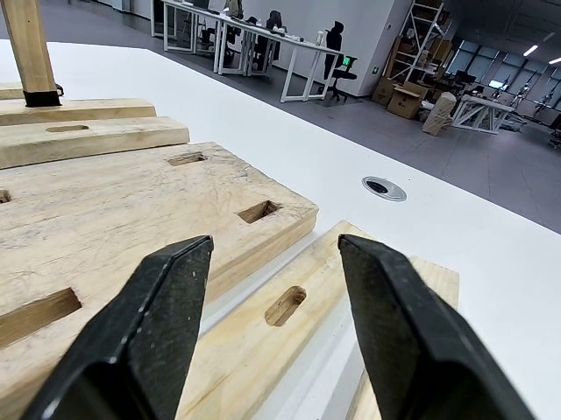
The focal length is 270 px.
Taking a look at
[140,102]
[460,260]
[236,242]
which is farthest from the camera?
[140,102]

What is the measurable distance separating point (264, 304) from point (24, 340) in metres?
0.096

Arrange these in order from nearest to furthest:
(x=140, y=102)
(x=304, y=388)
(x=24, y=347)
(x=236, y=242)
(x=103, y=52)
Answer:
(x=24, y=347) → (x=304, y=388) → (x=236, y=242) → (x=140, y=102) → (x=103, y=52)

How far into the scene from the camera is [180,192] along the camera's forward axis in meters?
0.192

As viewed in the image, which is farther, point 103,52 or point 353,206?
point 103,52

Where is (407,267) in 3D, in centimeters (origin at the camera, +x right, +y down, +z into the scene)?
(3.3, 1.1, 6.9)

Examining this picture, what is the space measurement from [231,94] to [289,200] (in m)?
0.391

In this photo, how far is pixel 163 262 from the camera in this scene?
0.236 feet

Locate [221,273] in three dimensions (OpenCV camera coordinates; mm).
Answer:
(-32, 27, 149)

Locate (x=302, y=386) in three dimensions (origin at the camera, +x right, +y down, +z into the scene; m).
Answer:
(0.012, 0.078, 0.130)

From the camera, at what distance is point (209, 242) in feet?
0.327

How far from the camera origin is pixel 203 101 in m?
0.449

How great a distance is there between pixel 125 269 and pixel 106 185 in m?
0.080

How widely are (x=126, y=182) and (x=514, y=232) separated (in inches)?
16.86

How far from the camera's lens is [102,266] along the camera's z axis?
12.8cm

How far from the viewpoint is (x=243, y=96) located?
1.733 ft

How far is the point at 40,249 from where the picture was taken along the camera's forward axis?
0.416 ft

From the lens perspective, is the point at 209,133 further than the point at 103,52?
No

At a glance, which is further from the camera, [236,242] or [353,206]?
[353,206]

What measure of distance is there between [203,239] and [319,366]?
94 millimetres

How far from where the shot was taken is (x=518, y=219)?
0.367 meters

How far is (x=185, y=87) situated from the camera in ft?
1.586
